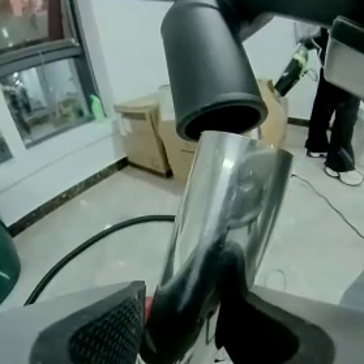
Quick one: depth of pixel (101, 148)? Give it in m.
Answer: 1.494 m
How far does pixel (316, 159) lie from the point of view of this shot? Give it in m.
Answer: 1.358 m
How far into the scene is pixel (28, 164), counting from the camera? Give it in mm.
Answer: 1103 mm
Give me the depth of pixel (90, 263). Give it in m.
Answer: 0.886 m
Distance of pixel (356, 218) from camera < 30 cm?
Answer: no
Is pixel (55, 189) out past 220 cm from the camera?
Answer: no
